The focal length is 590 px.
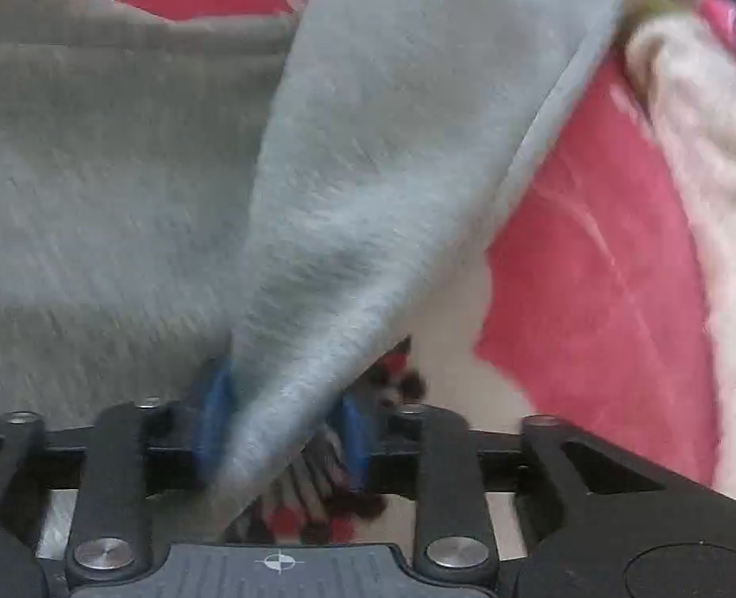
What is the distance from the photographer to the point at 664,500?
74 millimetres

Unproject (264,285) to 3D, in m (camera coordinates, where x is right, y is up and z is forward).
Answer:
(-0.027, 0.004, 0.156)

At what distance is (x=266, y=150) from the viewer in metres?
0.183

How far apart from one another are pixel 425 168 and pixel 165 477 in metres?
0.135

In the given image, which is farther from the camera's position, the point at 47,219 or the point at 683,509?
the point at 47,219

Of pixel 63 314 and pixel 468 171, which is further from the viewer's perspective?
pixel 468 171

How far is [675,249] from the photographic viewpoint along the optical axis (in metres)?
0.349

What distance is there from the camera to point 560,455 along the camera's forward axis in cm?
9.1

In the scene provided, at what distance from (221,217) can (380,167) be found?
5.4cm

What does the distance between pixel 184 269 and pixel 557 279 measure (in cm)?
17.2

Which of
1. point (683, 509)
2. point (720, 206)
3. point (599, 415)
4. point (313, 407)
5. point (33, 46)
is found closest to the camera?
point (683, 509)

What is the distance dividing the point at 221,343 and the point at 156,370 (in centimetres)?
2.1

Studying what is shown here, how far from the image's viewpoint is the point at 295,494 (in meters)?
0.172

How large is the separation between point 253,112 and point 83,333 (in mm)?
101

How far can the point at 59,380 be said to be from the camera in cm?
14.3

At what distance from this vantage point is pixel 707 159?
368 millimetres

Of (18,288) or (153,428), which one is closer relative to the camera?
(153,428)

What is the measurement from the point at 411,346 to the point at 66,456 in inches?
5.40

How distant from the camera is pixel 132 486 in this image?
7.7cm

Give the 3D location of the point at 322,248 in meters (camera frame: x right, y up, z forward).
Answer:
(-0.013, 0.014, 0.166)

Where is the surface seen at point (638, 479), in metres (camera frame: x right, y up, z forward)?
(0.043, -0.029, 0.084)

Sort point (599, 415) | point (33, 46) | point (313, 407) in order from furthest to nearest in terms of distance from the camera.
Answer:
point (599, 415)
point (33, 46)
point (313, 407)

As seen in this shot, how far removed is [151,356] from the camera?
158 millimetres
